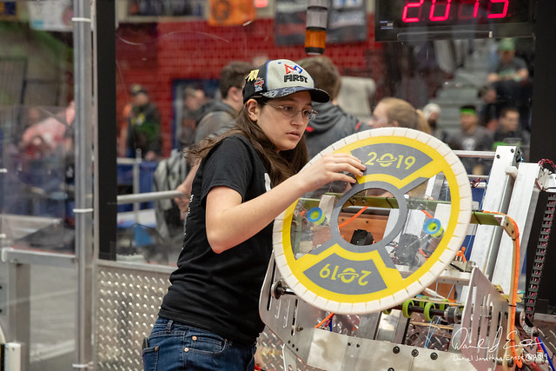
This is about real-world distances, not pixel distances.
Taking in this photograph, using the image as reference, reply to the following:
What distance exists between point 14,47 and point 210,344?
3.02 m

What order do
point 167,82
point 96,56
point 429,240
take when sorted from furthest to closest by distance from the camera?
point 167,82 > point 96,56 > point 429,240

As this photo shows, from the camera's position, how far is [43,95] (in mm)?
4266

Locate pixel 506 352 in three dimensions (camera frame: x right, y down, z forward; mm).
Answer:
(651, 474, 1977)

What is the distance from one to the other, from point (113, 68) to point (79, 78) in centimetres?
31

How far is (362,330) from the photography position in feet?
7.20

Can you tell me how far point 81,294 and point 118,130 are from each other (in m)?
1.04

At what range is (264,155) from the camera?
206 cm

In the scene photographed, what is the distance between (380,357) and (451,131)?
374 centimetres

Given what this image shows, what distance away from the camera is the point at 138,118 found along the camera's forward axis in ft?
16.7

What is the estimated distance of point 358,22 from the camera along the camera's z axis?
4656mm

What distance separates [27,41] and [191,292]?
9.34 ft

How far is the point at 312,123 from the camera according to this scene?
409cm

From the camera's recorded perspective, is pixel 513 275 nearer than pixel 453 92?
Yes

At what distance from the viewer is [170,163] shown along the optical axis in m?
5.04

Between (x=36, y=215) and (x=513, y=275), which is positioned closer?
(x=513, y=275)

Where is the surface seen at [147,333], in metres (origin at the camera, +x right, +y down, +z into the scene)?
(-0.73, 0.82, 3.88)

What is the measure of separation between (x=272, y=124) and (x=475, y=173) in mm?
2022

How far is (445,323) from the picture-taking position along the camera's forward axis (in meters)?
2.44

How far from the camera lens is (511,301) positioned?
201cm

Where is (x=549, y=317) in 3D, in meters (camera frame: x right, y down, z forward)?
(1.16, 0.56, 2.97)

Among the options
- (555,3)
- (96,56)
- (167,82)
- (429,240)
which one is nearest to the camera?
(429,240)
